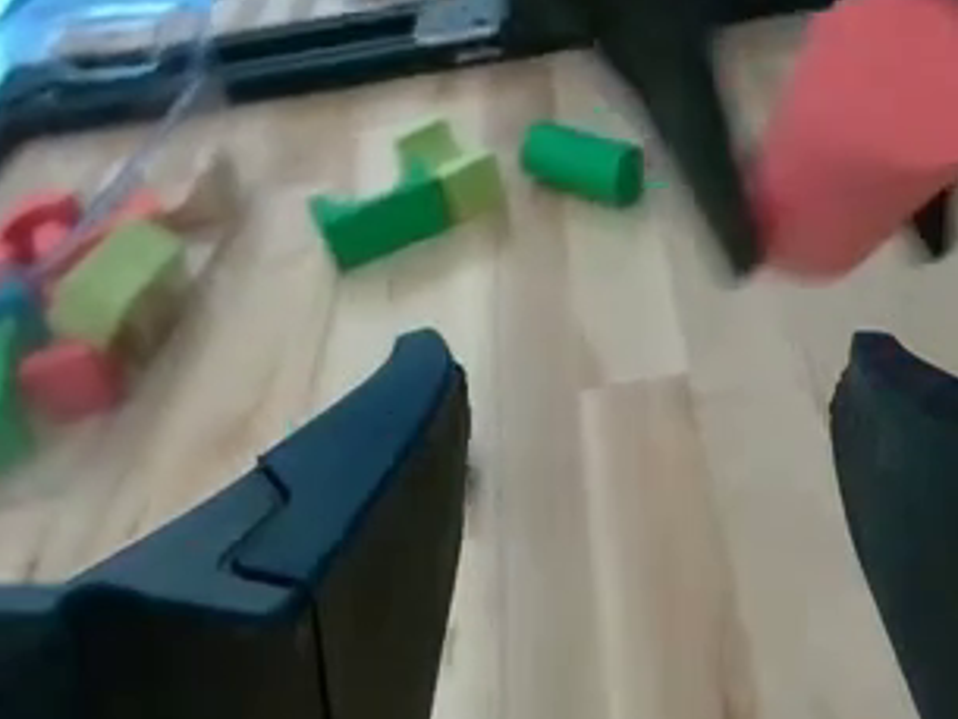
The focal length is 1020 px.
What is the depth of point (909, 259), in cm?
44.0
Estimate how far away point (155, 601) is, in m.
0.04
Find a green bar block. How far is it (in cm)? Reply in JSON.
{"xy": [372, 227], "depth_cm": 49.2}
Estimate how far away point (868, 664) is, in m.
0.30
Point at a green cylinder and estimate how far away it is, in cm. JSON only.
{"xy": [582, 164], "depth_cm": 49.9}
